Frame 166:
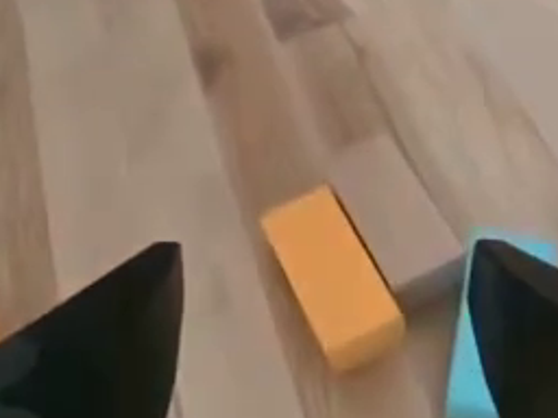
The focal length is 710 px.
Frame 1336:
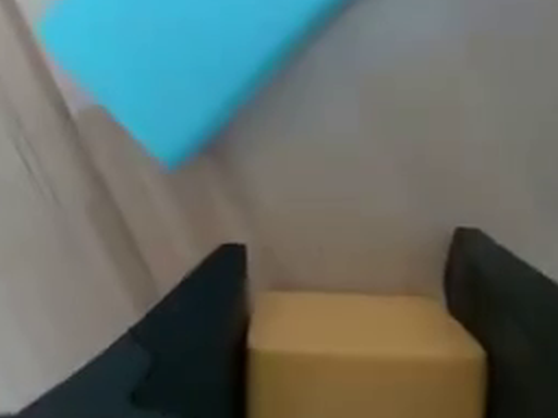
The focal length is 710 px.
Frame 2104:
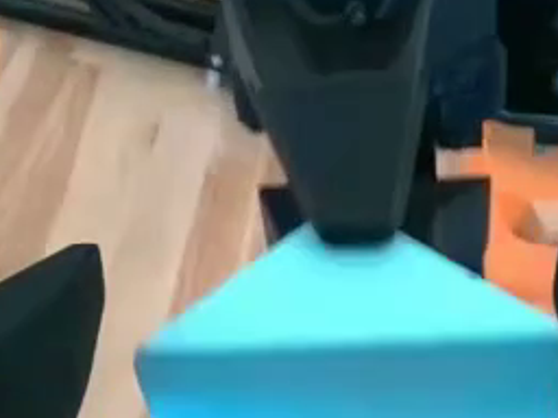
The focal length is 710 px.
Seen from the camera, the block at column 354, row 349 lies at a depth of 3.6 inches.
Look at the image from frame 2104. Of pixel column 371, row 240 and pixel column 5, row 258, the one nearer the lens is pixel column 371, row 240.
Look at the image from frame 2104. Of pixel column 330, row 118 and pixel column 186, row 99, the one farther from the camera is pixel column 186, row 99.
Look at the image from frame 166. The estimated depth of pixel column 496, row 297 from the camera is 3.8 inches.
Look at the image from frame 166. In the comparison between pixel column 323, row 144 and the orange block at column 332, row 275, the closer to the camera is the orange block at column 332, row 275.
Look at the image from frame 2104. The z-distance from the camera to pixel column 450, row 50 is 5.9 inches.
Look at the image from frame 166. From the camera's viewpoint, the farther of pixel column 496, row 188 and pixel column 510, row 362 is pixel column 496, row 188.
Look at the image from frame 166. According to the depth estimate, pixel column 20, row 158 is 13.8 inches from the camera.
